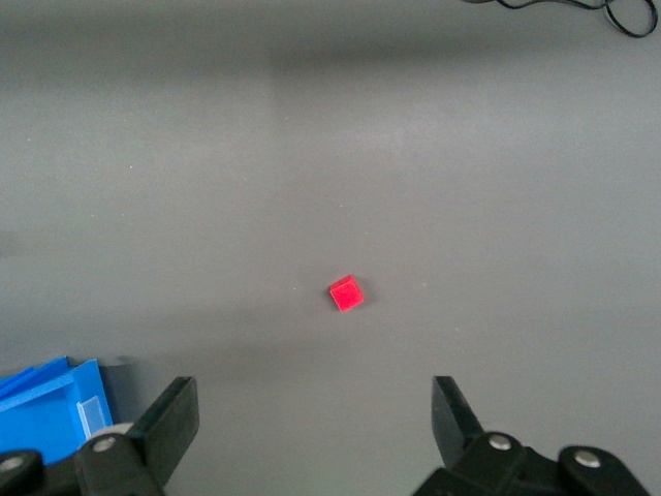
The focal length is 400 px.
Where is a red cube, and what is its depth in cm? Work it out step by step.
Pixel: (345, 291)
Edge pixels: (339, 280), (353, 306)
Size in the image = √((353 - 339)² + (306 - 280)²) = 30 px
True size ≈ 4.3 cm
Depth = focal length × true size / size in the image = 400 × 4.3 / 30 = 57.3 cm
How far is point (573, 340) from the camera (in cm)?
59.8
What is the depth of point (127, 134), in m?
0.558
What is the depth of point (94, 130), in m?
0.558
